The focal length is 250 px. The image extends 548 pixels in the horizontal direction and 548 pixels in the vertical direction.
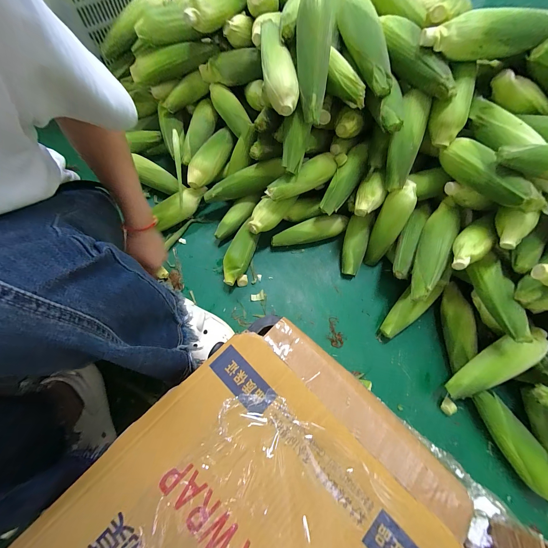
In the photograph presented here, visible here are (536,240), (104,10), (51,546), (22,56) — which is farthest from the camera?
(104,10)

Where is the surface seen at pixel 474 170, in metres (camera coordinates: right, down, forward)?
(0.381, -0.197, 0.475)

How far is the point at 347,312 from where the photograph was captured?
637mm

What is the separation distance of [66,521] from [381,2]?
3.231 feet

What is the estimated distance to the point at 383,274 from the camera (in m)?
0.680

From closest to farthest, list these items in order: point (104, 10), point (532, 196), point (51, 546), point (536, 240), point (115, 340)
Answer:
point (115, 340) → point (51, 546) → point (532, 196) → point (536, 240) → point (104, 10)

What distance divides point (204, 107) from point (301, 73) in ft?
1.104

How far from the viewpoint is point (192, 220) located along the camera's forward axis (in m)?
0.712

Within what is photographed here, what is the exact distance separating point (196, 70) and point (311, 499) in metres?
0.896

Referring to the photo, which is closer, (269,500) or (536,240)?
(269,500)

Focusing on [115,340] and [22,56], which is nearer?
[22,56]

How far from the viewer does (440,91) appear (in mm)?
479

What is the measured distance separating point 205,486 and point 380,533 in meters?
0.184

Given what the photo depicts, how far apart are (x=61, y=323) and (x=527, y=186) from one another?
64.0 centimetres

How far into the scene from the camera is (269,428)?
27.6 centimetres

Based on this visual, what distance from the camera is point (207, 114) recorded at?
2.306 feet

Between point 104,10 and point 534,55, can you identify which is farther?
point 104,10

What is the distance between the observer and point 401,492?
26.7 cm

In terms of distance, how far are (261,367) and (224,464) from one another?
105mm

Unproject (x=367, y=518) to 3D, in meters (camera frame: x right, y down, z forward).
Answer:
(0.095, 0.251, 0.257)

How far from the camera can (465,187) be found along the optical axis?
1.690 ft

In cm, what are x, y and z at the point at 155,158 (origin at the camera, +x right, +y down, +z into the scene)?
(-36.8, -36.1, 78.2)

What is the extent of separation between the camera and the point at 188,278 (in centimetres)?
65.7
